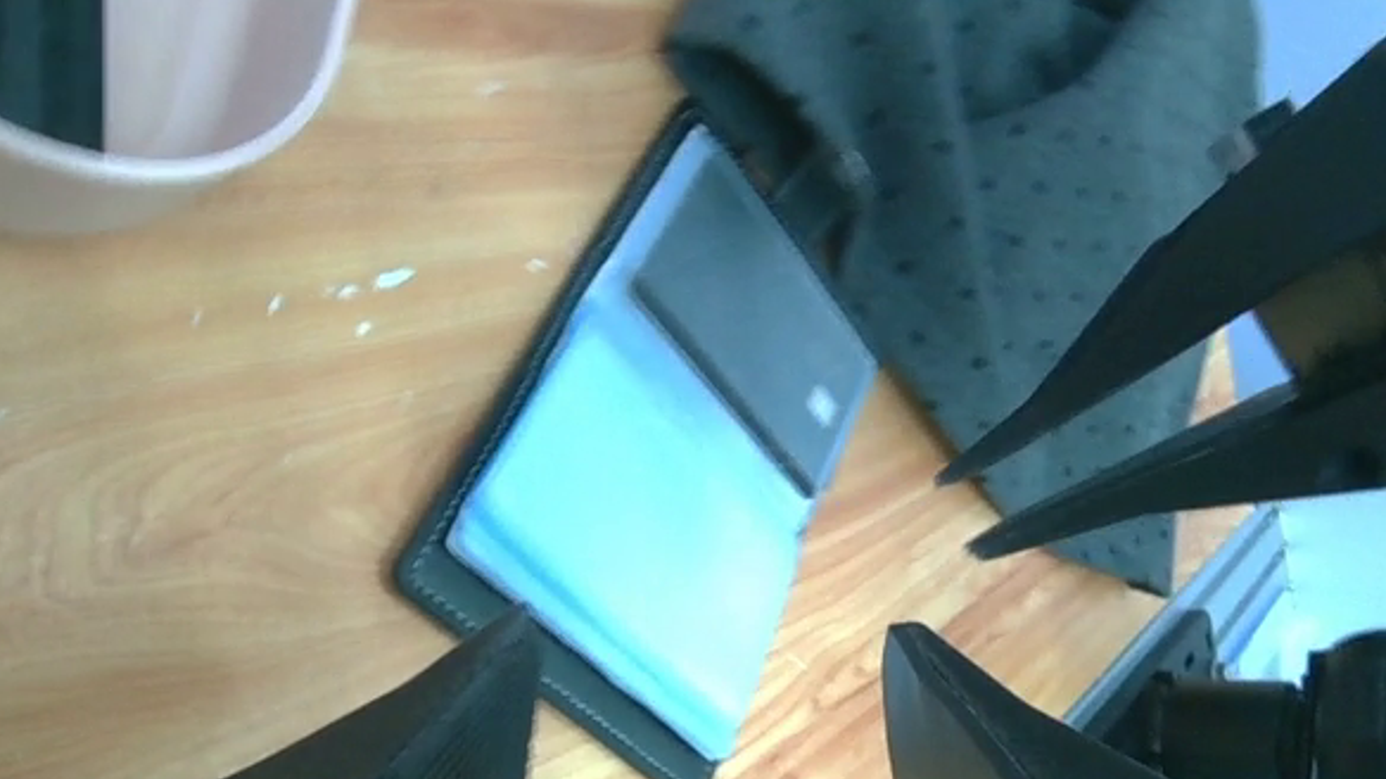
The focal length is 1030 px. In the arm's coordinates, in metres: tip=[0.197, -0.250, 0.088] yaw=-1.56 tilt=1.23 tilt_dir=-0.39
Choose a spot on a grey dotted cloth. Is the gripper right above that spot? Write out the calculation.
Grey dotted cloth: pixel (1014, 67)
Going straight down, the gripper lands at: (403, 648)
Error right in the picture ~ 0.218 m
Error up in the picture ~ 0.226 m
Picture right, in the arm's axes = (cos(yaw), sin(yaw)) = (cos(-1.56), sin(-1.56)) = (0.011, -1.000)
Picture up, in the arm's axes = (-sin(yaw), cos(yaw)) = (1.000, 0.011)
Move = error right * picture right + error up * picture up = 0.218 * (0.011, -1.000) + 0.226 * (1.000, 0.011) = (0.228, -0.216) m
Target = tip + move = (0.197, -0.250) + (0.228, -0.216) = (0.425, -0.466) m
Length of the move = sqrt(0.228**2 + (-0.216)**2) = 0.314 m
Lined up (within 0.02 m)? 0.314 >= 0.02, so no
